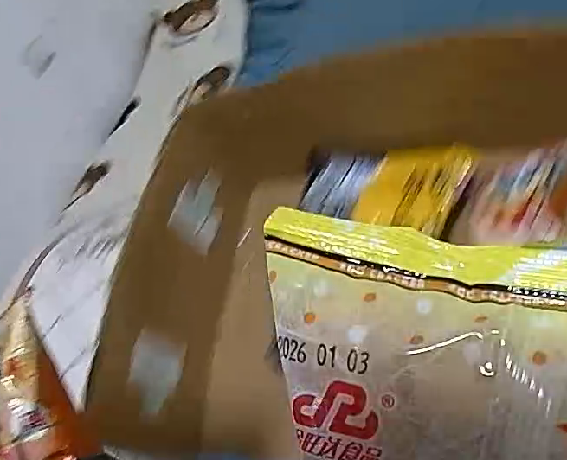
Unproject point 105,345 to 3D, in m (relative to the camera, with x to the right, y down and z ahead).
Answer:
(-0.115, 0.065, 0.323)

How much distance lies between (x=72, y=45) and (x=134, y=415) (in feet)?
4.182

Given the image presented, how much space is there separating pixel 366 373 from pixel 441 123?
29.8 cm

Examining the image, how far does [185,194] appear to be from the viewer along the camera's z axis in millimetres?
401

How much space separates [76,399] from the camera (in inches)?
16.02

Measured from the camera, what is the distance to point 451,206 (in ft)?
1.049

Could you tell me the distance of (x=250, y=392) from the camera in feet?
1.090

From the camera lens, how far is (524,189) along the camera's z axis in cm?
30.5

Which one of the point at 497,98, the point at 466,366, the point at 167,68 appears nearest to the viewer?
the point at 466,366

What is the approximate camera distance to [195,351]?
37.1 cm

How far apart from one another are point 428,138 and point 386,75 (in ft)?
0.188

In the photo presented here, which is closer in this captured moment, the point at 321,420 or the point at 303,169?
the point at 321,420

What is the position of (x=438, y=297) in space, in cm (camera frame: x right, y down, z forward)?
(1.8, 0.8, 6.1)

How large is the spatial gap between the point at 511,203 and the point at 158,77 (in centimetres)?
120.9

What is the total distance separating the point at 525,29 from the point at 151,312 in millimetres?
291

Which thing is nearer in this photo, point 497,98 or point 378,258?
point 378,258

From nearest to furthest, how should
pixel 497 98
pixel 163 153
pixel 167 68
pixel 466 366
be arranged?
1. pixel 466 366
2. pixel 497 98
3. pixel 163 153
4. pixel 167 68

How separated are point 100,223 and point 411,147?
311mm

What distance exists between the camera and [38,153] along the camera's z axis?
121.5 centimetres

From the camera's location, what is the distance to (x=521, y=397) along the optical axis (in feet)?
0.185

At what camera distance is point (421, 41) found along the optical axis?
0.961 ft

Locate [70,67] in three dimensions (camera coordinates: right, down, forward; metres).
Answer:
(-0.585, -0.457, 1.313)

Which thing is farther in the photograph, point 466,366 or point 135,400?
point 135,400
